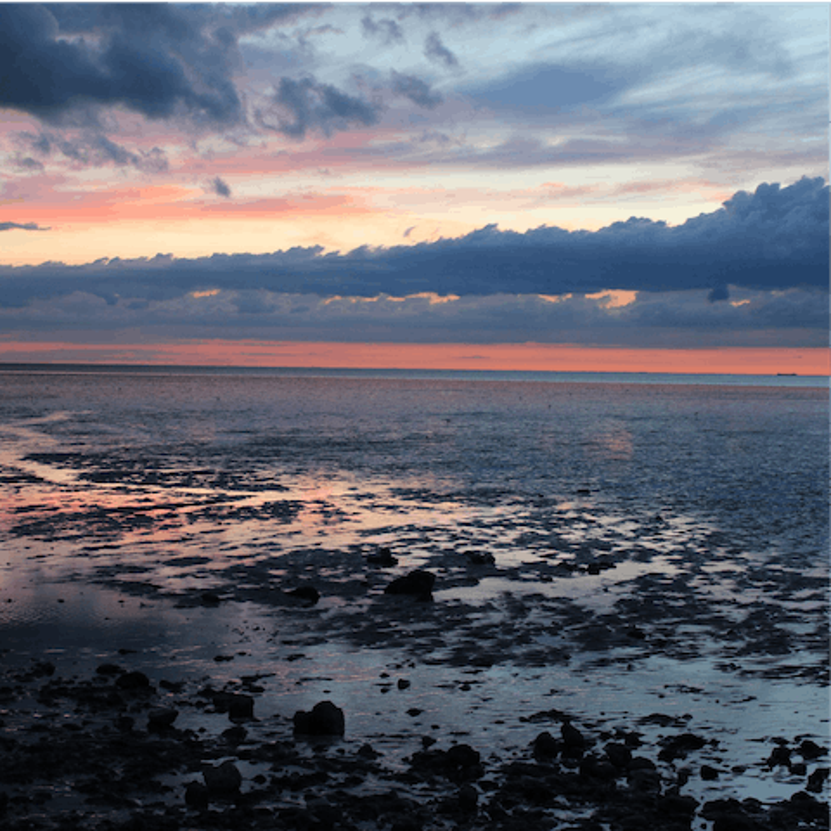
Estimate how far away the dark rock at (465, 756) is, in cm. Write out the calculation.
Opposite edges: (446, 755), (480, 755)
Real size: about 40.8 cm
Size in the image = 480 - 446 = 34 px
Focal length: about 850 px
Depth = focal length * real size / size in the image = 850 * 40.8 / 34 = 1020.0 cm
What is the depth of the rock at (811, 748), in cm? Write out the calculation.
Opposite edges: (796, 749), (827, 750)
Real size: about 38.6 cm
Size in the image = sqrt((827 - 796)^2 + (750 - 749)^2) = 31 px
Depth = focal length * real size / size in the image = 850 * 38.6 / 31 = 1058.4 cm
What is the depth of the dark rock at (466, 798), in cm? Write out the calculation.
Opposite edges: (467, 784), (467, 813)
Real size: about 31.7 cm
Size in the image = 813 - 784 = 29 px
Depth = focal length * real size / size in the image = 850 * 31.7 / 29 = 929.1 cm
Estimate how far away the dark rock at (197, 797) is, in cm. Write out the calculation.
Opposite edges: (196, 780), (196, 809)
Real size: about 31.2 cm
Size in the image = 809 - 780 = 29 px
Depth = focal length * real size / size in the image = 850 * 31.2 / 29 = 914.5 cm
